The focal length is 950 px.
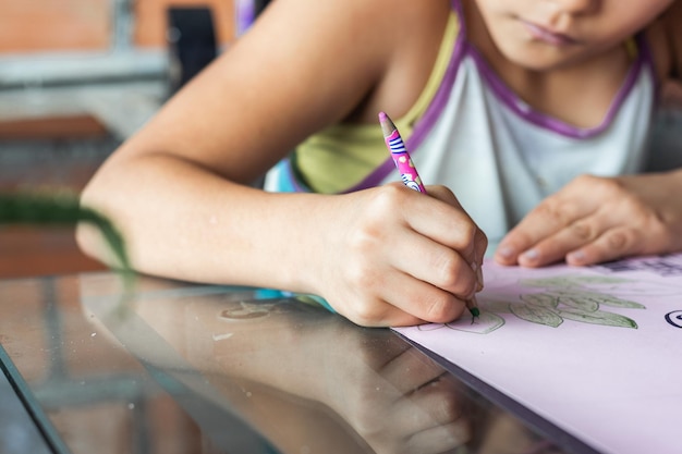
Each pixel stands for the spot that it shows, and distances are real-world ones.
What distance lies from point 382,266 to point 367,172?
34 centimetres

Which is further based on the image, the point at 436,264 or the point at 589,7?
the point at 589,7

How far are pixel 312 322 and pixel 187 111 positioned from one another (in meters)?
0.28

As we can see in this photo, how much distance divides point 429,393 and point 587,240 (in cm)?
33

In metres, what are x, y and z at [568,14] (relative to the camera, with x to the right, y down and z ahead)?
(0.17, -0.16, 0.72)

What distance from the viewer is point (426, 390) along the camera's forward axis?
415 mm

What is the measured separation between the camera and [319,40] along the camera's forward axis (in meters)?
0.75

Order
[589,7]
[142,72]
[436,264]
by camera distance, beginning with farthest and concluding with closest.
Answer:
[142,72]
[589,7]
[436,264]

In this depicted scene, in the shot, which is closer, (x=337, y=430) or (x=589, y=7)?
(x=337, y=430)

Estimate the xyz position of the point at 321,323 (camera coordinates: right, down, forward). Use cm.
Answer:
(-1, 5, 53)

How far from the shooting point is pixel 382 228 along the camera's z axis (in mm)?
519

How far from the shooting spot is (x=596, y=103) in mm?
937

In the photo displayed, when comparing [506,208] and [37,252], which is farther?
[37,252]

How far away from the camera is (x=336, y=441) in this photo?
0.36m

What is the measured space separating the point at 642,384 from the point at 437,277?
4.9 inches

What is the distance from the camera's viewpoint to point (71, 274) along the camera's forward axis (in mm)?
673

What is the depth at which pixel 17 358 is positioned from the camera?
1.53 ft

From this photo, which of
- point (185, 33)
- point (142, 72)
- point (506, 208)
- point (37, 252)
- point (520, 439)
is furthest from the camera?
point (142, 72)

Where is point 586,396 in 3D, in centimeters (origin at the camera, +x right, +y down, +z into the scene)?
(11, 7, 41)

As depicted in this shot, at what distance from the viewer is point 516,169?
88cm

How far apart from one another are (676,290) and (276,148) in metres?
0.33

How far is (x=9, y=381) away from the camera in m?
0.43

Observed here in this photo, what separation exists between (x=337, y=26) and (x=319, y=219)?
9.3 inches
